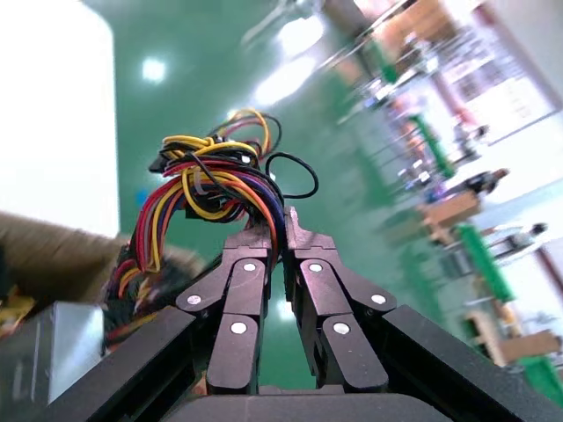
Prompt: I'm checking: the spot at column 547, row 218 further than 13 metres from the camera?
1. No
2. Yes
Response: 1

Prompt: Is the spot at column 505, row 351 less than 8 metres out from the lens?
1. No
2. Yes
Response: 2

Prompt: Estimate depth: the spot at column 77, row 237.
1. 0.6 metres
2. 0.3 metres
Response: 2

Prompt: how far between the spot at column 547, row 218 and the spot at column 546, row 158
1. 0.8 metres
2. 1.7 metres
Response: 1

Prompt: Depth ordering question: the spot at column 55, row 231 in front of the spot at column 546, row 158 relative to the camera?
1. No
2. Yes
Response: 2

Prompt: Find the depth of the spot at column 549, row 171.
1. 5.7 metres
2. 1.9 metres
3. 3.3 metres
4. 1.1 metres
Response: 1

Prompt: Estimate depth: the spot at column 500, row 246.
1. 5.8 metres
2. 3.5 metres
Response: 1

